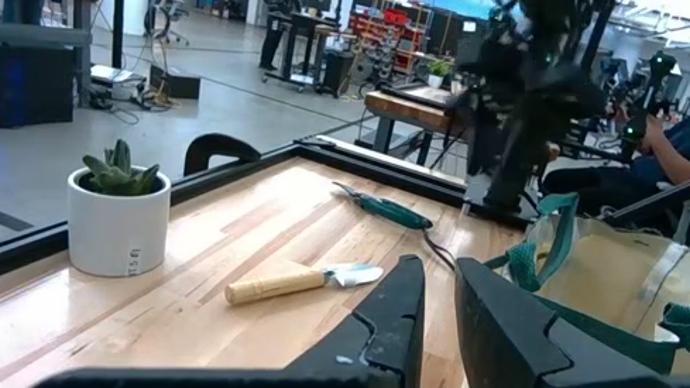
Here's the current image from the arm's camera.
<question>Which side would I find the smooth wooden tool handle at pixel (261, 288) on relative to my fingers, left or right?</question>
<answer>left</answer>
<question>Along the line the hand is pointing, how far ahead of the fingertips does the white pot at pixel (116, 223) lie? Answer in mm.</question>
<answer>252 mm</answer>
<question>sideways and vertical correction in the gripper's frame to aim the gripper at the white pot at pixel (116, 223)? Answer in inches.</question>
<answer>9.9 in left, then 3.4 in down</answer>
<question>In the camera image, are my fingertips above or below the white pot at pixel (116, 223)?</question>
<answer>below</answer>
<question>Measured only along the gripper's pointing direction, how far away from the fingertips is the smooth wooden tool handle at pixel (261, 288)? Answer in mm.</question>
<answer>257 mm</answer>
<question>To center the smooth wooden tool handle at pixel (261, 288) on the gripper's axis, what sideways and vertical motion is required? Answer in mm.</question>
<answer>137 mm left, then 149 mm down</answer>
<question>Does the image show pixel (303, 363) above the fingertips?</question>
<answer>no</answer>
